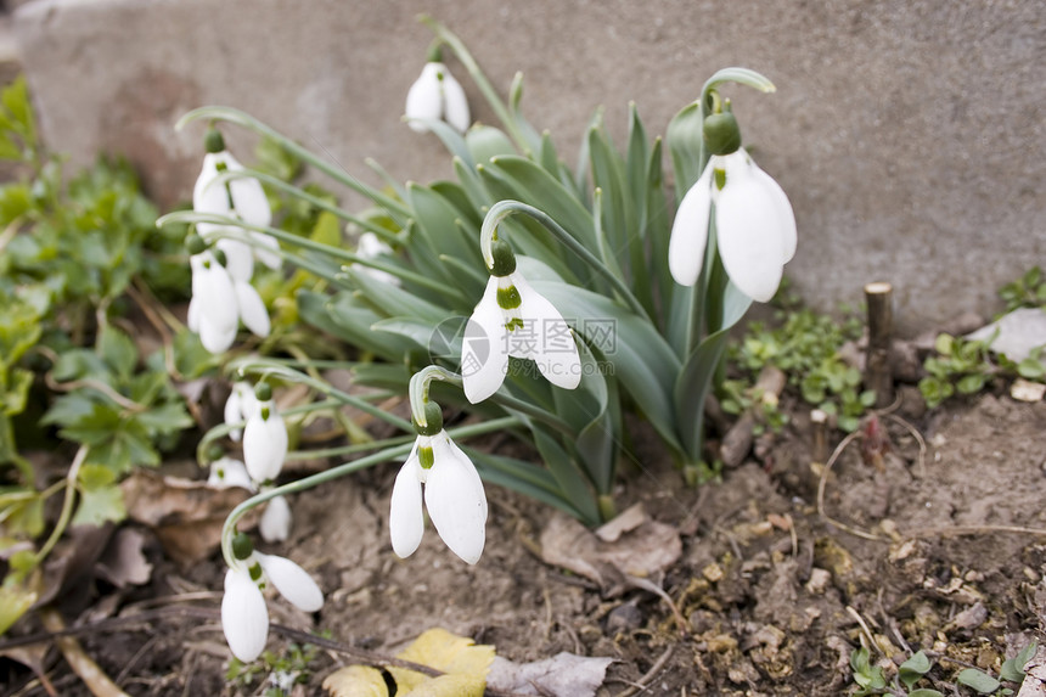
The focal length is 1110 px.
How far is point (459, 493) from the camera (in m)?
0.184
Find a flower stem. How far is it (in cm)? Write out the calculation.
Pixel: (341, 472)
Opposite edges: (221, 528), (513, 416)
Size in pixels = sqrt((513 - 221)^2 + (528 - 416)^2) = 313 px
True size ≈ 6.2 cm
Distance from the camera = focal length * true size / size in pixels = 1110 * 6.2 / 313 = 22.0 cm
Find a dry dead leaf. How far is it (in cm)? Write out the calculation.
Pixel: (611, 556)
Opposite edges: (541, 547), (681, 552)
Size in pixels = sqrt((681 - 541)^2 + (552 - 547)^2) = 140 px
True size ≈ 3.1 cm
Distance from the camera = focal length * true size / size in pixels = 1110 * 3.1 / 140 = 24.6 cm
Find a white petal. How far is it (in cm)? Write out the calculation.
Pixel: (749, 235)
Opposite edges: (737, 167), (761, 302)
Size in pixels = sqrt((761 - 737)^2 + (302 - 167)^2) = 137 px
True size ≈ 2.2 cm
Distance from the camera = focal length * true size / size in pixels = 1110 * 2.2 / 137 = 17.8 cm
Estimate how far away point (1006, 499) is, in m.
0.231
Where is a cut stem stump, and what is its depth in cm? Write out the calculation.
Pixel: (879, 342)
Opposite edges: (879, 282), (881, 408)
Size in pixels = sqrt((881 - 879)^2 + (408 - 282)^2) = 126 px
True size ≈ 2.9 cm
Distance from the camera = focal length * true size / size in pixels = 1110 * 2.9 / 126 = 25.5 cm
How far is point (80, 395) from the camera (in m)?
0.314
